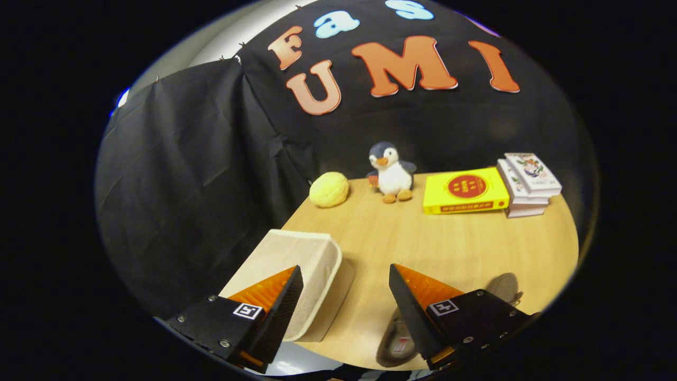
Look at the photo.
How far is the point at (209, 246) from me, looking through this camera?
About 0.657 m.

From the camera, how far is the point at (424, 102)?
About 0.516 m.

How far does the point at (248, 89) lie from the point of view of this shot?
About 0.694 m.

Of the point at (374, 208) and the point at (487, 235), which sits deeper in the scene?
The point at (374, 208).

